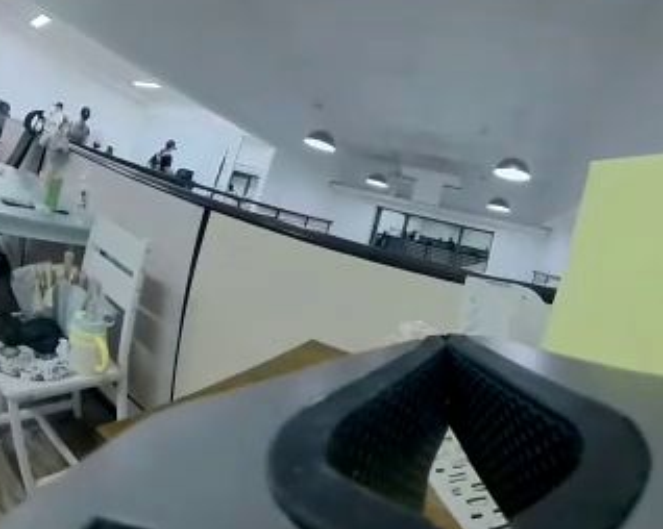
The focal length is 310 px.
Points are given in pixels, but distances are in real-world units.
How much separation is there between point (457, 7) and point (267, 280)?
315.3 cm

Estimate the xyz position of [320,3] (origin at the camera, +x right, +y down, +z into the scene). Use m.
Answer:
(-0.353, -2.962, 2.954)

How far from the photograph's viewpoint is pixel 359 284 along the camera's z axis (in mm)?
870

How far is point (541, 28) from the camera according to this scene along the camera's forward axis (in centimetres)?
201.0

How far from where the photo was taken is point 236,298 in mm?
1050

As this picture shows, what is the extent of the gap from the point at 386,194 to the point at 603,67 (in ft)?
16.774

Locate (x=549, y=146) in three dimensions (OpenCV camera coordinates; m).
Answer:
(3.613, -1.879, 4.158)

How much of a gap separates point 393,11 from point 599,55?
238.9cm

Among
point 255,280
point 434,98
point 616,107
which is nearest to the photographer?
point 255,280

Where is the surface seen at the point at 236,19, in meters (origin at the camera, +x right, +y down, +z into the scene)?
(-1.619, -3.312, 3.785)

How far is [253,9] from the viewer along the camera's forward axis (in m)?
3.469

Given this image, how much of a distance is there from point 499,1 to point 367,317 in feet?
10.112

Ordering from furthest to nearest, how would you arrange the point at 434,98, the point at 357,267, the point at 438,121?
the point at 438,121, the point at 434,98, the point at 357,267

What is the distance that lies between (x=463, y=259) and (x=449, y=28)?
5.021 meters

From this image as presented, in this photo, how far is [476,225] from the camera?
6408 millimetres

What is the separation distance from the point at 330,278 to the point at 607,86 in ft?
13.121

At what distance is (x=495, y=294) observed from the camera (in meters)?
0.377

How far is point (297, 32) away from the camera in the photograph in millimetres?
3707

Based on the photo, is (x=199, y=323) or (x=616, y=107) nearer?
(x=199, y=323)

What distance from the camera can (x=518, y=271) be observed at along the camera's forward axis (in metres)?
6.267

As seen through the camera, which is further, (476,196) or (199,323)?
(476,196)

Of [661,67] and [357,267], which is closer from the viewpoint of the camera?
[357,267]

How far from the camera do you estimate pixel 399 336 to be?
0.702 meters
